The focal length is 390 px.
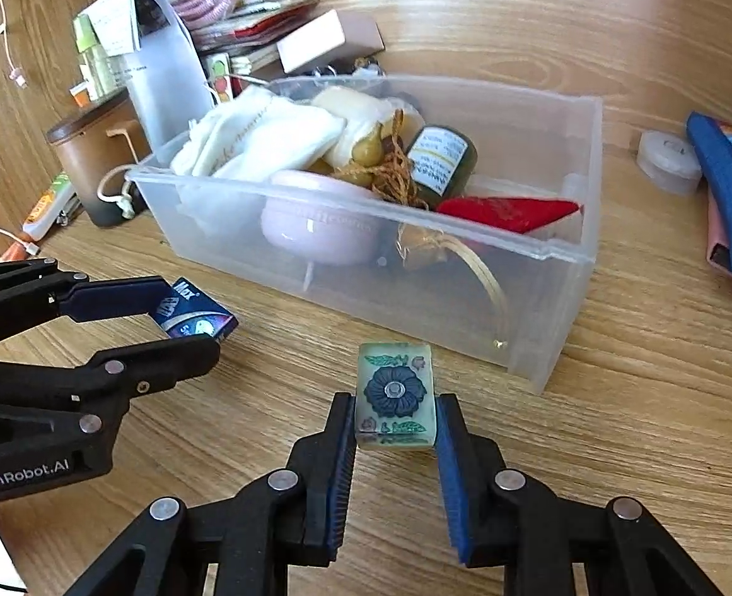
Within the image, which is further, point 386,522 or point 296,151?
point 296,151

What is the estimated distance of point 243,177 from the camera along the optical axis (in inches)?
8.67

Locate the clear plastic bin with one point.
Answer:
[555, 283]

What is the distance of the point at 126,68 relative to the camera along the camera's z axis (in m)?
0.323

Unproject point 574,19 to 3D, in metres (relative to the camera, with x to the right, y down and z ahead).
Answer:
(0.171, -0.239, 0.232)

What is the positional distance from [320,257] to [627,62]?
0.313 m

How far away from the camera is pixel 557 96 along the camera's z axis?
19.6 centimetres

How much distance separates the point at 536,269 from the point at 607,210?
0.178 metres

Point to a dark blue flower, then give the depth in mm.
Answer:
(396,395), 121 mm

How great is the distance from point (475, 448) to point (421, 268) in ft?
0.232

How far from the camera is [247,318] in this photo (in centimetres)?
20.9

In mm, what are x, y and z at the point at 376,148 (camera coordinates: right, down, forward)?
(5, -80, 200)

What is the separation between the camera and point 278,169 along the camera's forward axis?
0.703ft

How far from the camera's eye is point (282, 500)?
70mm

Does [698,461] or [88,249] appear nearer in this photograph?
[698,461]

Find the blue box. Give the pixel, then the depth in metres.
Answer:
[196, 316], 0.162 metres

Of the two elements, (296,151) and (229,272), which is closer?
(296,151)

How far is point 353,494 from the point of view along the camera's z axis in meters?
0.136

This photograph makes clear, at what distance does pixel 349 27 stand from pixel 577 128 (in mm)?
211

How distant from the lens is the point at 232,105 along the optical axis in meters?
0.218

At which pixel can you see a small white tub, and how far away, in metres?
(669,160), 0.229 metres
